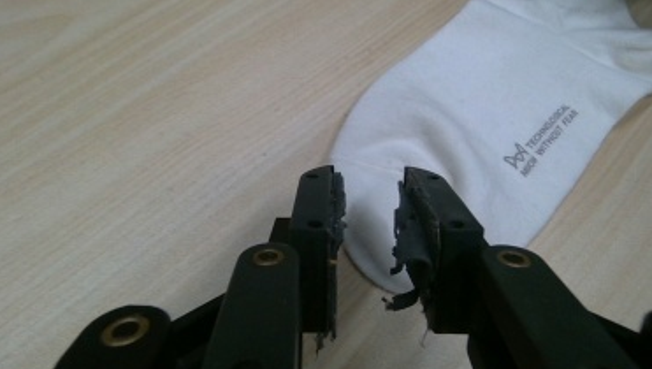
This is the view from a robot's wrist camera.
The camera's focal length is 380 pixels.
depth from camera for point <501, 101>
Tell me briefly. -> Its depth is about 6.0 inches.
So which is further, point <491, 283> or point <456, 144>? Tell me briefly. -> Point <456, 144> is the more distant one.
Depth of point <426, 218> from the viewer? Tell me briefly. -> Point <426, 218> sits about 3.0 inches away.
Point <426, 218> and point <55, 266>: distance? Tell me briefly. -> Looks like 4.2 inches.
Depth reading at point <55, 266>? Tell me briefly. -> Around 4.4 inches.
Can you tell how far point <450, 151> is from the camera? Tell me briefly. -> Depth: 5.1 inches.
